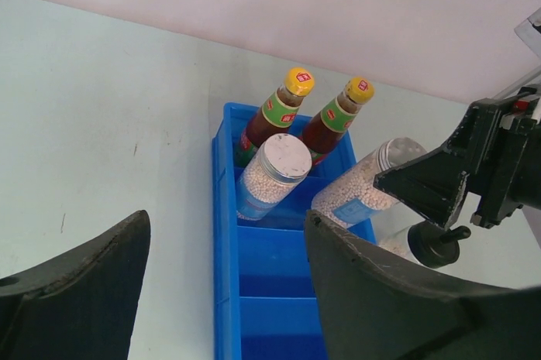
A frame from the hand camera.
how far is the hand from the tray located at 264,302 at the finger tips
[meters] Digits only.

0.288

